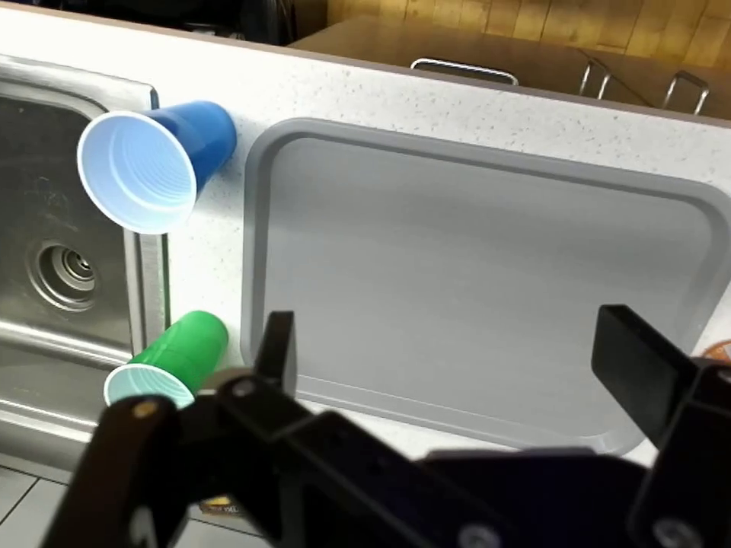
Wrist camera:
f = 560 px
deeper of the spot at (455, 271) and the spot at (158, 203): The spot at (455, 271)
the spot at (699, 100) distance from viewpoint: 66.4 centimeters
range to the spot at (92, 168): 40.9 centimeters
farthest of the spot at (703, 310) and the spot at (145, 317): The spot at (145, 317)
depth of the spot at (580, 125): 44.2 centimeters
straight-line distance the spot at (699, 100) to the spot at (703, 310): 31.2 centimeters
